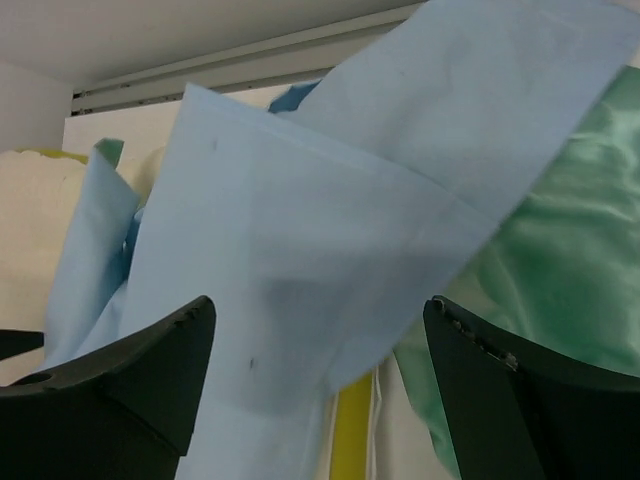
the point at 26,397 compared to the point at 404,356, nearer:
point at 26,397
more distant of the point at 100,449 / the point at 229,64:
point at 229,64
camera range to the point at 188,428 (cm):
11.7
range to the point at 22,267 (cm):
45.7
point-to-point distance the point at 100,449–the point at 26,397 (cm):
2.3
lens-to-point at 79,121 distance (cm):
59.8
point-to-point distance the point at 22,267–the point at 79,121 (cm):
26.0
